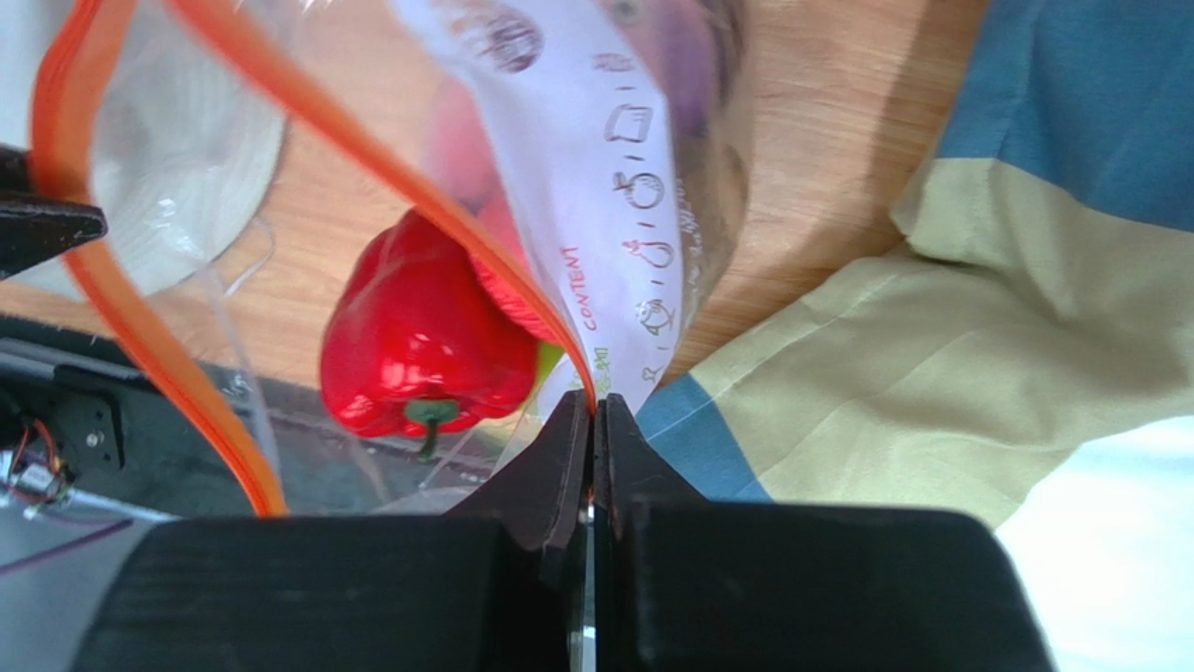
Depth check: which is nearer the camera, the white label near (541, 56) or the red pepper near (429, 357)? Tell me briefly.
I'd say the white label.

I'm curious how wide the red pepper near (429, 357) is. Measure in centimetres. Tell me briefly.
My estimate is 7.3 cm.

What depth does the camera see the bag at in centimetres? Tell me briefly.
About 13.6 cm from the camera.

